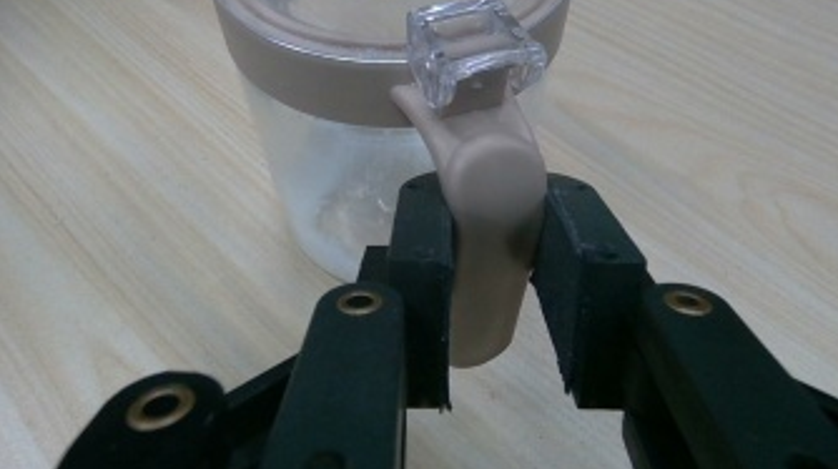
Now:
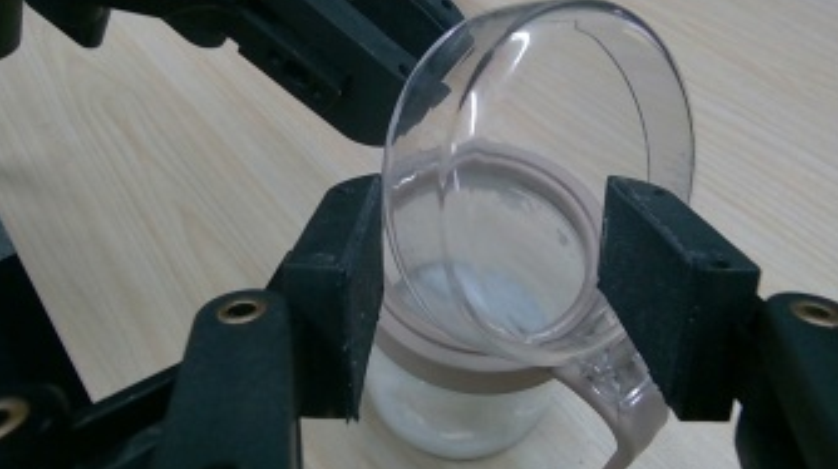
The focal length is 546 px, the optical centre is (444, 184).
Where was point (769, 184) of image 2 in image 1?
[649, 19]
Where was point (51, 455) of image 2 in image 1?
on the gripper
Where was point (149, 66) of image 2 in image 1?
out of view
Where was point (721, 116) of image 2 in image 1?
out of view
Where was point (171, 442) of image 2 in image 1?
on the gripper
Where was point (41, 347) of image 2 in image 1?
out of view
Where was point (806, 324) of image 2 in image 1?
on the gripper
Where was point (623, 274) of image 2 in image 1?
on the gripper
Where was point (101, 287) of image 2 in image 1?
out of view
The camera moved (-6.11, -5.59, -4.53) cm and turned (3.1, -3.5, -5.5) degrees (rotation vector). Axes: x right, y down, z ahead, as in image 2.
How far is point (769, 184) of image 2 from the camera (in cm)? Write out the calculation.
Match in image 1: (649, 19)
Lens distortion: small
With the camera's turn undone = (649, 19) rotated by (-3.1, 3.5, 5.5) degrees = (699, 69)
Shift in y = 69 - 184 = -115 px
Pixels from centre = 69 - 184 = -115 px
Depth = (focal length × move down - pixels from centre × move ahead) / shift = (546 × (-5.59) - (-115) × (-4.53)) / (-115) = (-3052.14 - 520.95) / (-115) = -3573.09 / (-115) = 31.1 cm
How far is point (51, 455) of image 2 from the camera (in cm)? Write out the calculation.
Match in image 1: it moves with the camera, so can't triangulate
Depth ≈ 5.3 cm
